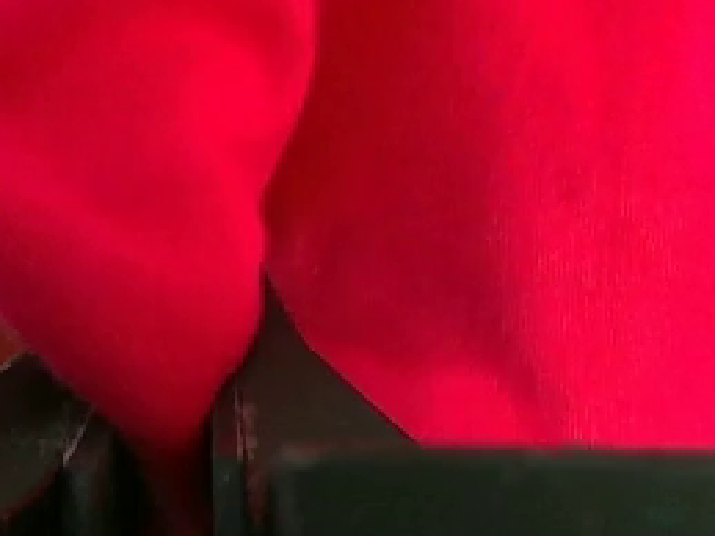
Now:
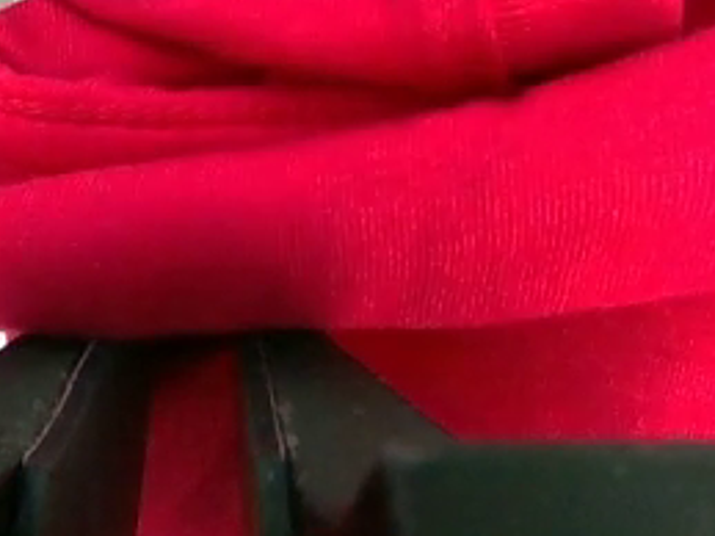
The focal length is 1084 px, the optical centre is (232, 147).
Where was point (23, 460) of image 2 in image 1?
on the gripper
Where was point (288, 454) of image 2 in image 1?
on the gripper
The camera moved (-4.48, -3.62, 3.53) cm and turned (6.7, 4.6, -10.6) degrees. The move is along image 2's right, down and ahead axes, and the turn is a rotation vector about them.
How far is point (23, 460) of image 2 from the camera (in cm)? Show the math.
Match in image 1: it moves with the camera, so can't triangulate
Depth by eye ≈ 7.7 cm
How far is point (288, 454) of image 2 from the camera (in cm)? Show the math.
Match in image 1: it moves with the camera, so can't triangulate
Depth by eye ≈ 7.8 cm
